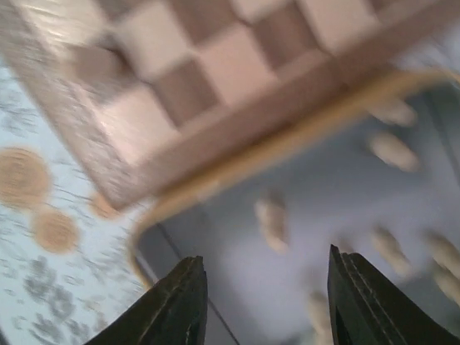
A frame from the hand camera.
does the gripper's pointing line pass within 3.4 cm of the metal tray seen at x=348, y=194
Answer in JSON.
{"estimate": false}
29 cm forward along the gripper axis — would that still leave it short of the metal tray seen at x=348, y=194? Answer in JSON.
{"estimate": false}
